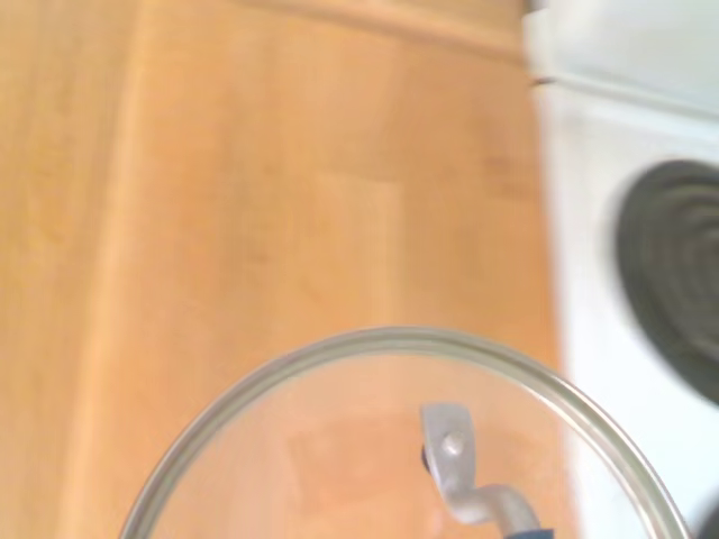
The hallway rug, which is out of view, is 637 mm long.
**What's the camera depth reading for the spot at pixel x=498, y=120, in cm? Say it as you would aloud.**
Forty-five centimetres

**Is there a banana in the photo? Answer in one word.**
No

**which is nearer, the spot at pixel x=54, y=113 or the coil burner at x=674, y=282**
The spot at pixel x=54, y=113

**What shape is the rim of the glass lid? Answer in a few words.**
Round, like a circle

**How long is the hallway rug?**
The hallway rug is 637 mm long.

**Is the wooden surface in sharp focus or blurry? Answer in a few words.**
It looks blurry

**How long would a straight line from the spot at pixel x=675, y=445 to the coil burner at x=674, y=282 be, in cm? Say it as you would aloud.**
Eleven centimetres

